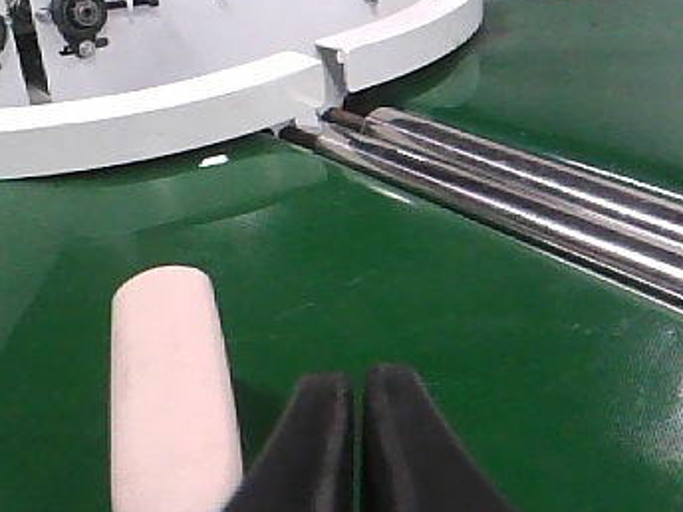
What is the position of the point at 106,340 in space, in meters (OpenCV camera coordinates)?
(-0.105, 0.037, 0.443)

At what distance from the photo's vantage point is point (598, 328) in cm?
42.2

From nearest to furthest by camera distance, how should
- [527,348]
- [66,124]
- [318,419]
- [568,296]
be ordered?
1. [318,419]
2. [527,348]
3. [568,296]
4. [66,124]

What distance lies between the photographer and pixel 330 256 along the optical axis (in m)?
0.495

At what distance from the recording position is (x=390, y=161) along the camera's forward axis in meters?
0.596

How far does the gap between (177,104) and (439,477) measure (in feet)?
1.748

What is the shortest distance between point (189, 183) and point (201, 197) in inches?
0.86

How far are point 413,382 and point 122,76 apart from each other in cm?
106.8

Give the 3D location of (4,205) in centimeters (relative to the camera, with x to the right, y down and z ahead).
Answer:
(-19.5, -3.0, 57.2)

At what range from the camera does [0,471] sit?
0.372 meters

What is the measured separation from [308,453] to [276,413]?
0.292 m

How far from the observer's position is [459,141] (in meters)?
0.614

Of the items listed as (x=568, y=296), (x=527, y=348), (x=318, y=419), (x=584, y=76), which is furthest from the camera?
(x=584, y=76)

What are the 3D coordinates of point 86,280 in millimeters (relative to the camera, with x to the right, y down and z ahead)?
(-127, 12, 492)

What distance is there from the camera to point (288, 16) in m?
1.095

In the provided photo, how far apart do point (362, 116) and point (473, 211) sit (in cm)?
17.1

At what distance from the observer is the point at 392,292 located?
46.0cm

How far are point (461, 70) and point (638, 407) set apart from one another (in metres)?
0.427

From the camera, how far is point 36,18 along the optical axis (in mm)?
1063

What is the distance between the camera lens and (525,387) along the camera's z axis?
0.391m

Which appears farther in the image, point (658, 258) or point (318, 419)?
point (658, 258)

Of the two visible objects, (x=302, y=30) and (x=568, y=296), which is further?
(x=302, y=30)

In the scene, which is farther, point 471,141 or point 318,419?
point 471,141
